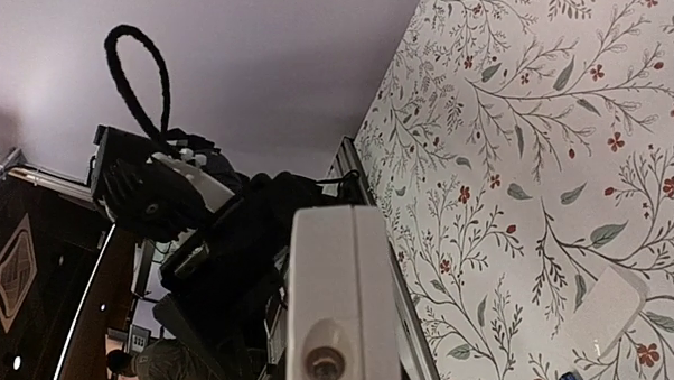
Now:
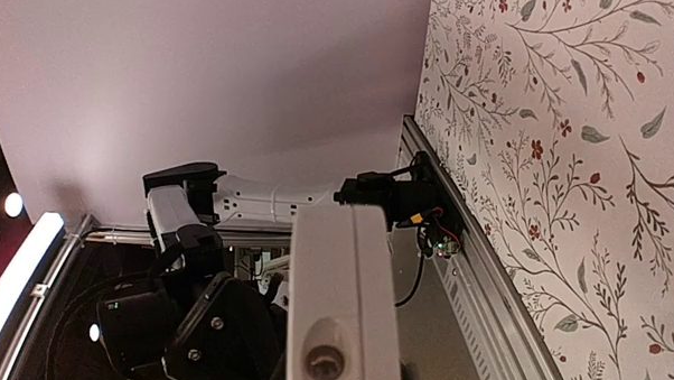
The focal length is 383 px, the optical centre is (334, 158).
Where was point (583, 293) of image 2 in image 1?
[480, 326]
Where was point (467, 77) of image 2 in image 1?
[416, 117]
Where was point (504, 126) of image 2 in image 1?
[439, 167]
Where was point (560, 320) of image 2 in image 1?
[454, 347]
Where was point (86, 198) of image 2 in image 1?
[20, 132]
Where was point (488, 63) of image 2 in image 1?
[439, 109]
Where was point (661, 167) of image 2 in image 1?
[571, 230]
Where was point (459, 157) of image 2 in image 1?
[389, 187]
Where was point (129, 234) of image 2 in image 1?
[51, 179]
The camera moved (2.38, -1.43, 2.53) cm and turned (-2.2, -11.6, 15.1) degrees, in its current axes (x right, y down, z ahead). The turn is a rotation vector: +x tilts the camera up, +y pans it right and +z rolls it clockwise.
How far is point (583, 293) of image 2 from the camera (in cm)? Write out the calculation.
Match in image 1: (480, 326)
Lens distortion: too large to triangulate
Depth ≈ 24.4 cm
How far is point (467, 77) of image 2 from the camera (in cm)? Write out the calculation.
Match in image 1: (416, 117)
Lens distortion: too large to triangulate
Depth ≈ 46.4 cm
